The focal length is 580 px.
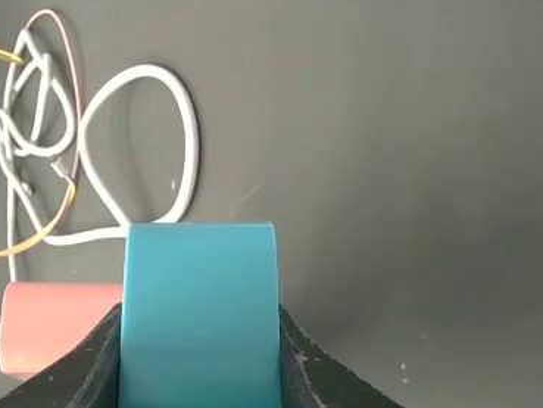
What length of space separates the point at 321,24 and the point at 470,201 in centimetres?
10.7

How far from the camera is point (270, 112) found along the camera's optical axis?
0.927 ft

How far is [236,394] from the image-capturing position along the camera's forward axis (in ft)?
0.345

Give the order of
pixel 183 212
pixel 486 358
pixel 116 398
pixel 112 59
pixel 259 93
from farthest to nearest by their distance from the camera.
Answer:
pixel 112 59, pixel 183 212, pixel 259 93, pixel 486 358, pixel 116 398

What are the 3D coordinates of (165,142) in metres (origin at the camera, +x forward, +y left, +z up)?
(0.353, 0.065, 0.038)

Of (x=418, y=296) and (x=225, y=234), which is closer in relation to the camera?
(x=225, y=234)

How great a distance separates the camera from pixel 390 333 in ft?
0.730

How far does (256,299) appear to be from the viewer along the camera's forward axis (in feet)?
0.369

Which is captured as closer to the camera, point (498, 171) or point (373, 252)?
point (498, 171)

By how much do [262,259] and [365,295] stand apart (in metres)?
0.125

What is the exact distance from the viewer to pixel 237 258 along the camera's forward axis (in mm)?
116

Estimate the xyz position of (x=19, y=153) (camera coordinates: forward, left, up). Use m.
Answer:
(0.539, 0.243, 0.049)

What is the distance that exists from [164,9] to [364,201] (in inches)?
8.02

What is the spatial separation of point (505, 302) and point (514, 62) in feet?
0.253

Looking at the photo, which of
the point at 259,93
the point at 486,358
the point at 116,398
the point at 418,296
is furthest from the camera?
the point at 259,93

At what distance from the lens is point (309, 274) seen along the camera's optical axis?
0.841 ft

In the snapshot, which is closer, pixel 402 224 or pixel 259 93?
pixel 402 224

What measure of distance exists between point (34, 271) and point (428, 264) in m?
0.412

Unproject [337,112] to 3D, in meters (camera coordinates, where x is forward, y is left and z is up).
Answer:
(0.250, -0.027, 0.038)

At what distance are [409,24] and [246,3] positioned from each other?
10.6 centimetres

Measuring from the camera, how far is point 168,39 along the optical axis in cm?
35.8

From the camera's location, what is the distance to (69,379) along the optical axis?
0.090 meters

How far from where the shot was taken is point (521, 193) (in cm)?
19.0
